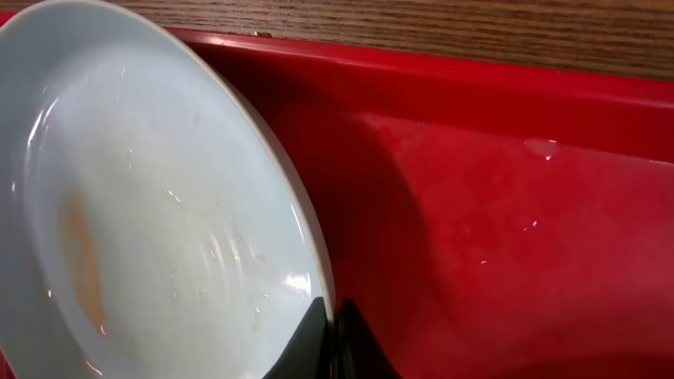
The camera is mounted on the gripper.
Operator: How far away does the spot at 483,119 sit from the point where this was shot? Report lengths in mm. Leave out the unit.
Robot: 91
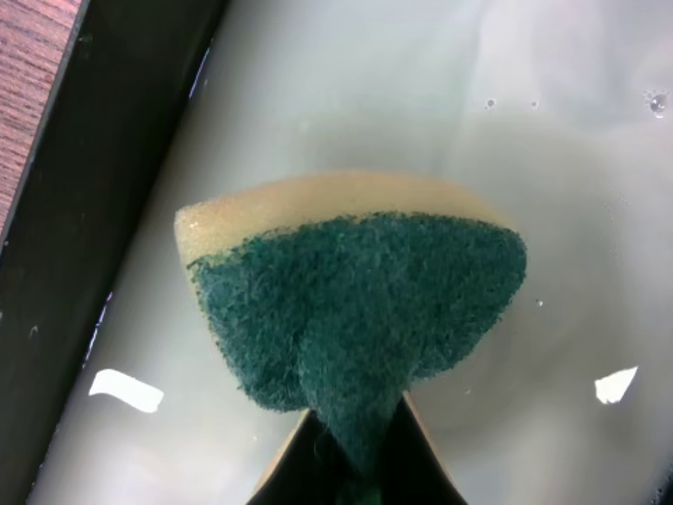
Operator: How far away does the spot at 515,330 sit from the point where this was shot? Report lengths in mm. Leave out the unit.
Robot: 124
